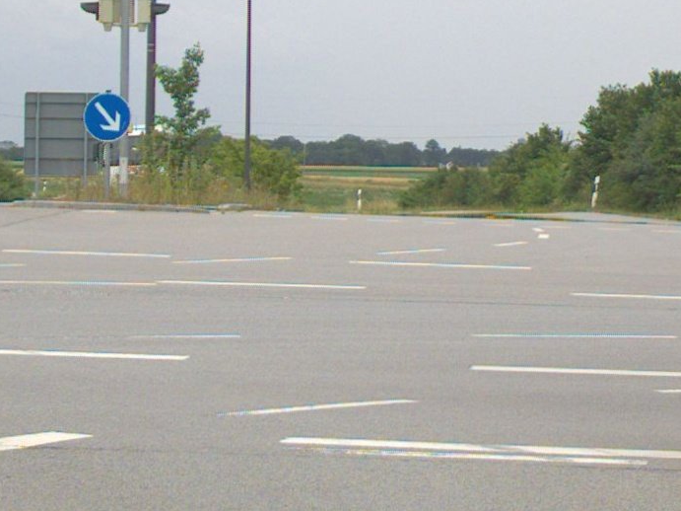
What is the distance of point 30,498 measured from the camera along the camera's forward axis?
12.2 m

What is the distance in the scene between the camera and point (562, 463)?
1379 centimetres

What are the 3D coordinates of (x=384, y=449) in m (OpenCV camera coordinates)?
(0.18, 0.80, 14.14)

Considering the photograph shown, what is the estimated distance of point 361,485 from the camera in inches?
508

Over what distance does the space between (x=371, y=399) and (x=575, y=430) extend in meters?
1.35

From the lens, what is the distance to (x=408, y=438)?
14.5 meters

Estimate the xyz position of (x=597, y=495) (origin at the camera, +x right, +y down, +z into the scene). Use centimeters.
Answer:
(97, 90, 1276)

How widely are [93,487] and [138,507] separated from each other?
2.00 feet

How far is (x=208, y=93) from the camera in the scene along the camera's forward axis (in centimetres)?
4812

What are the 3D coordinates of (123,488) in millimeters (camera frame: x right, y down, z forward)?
(-808, 863, 12614)

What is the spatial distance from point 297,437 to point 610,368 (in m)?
4.18

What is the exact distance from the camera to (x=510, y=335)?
20.1 meters

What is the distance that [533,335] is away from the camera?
20157 mm

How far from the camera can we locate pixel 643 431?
49.8 ft

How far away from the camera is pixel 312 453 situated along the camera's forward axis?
13.8 metres
